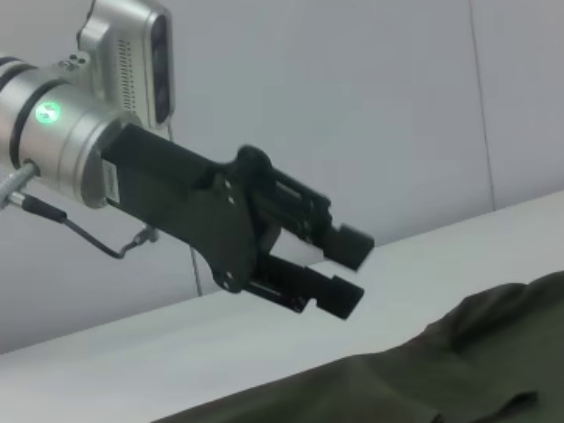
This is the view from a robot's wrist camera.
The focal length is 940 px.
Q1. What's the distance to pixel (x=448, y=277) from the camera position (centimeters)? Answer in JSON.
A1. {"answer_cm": 84.5}

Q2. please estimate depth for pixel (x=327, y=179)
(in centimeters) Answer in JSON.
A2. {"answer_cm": 101.6}

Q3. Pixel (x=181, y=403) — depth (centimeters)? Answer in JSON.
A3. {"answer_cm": 63.4}

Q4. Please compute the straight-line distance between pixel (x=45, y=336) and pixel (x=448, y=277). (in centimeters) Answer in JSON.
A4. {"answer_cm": 37.7}

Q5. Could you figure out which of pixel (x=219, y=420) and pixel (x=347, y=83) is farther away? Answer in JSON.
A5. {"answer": "pixel (x=347, y=83)"}

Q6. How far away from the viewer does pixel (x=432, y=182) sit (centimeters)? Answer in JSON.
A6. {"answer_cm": 108.5}

